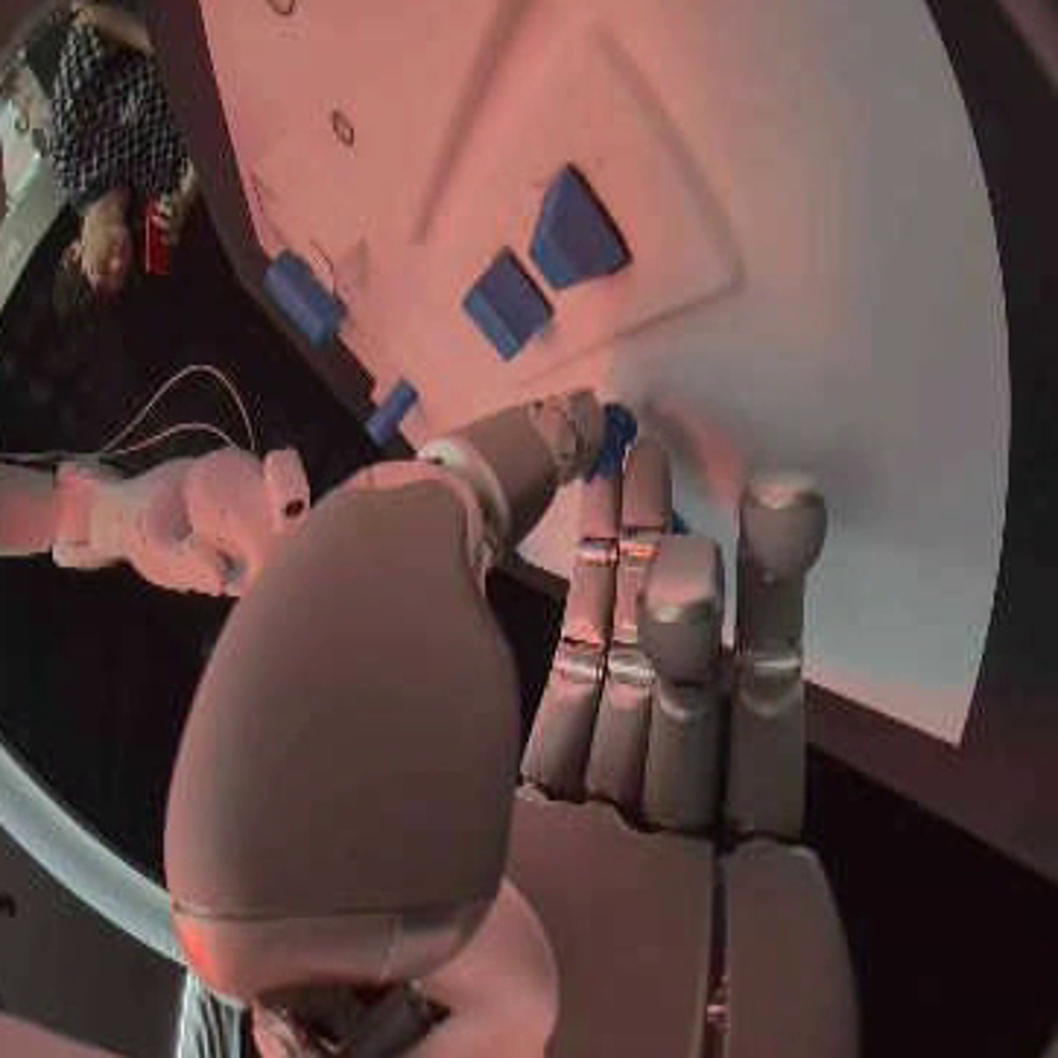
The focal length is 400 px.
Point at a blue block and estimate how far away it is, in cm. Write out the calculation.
Location: (571, 244)
Endpoints: (544, 199), (596, 277)
Apparent span = √((596 − 544)² + (277 − 199)²) = 94 px
Physical span ≈ 1.9 cm
Distance = focal length × physical span / apparent span = 400 × 1.9 / 94 = 8.1 cm
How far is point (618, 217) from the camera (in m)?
0.077
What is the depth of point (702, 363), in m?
0.098
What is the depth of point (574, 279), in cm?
7.9
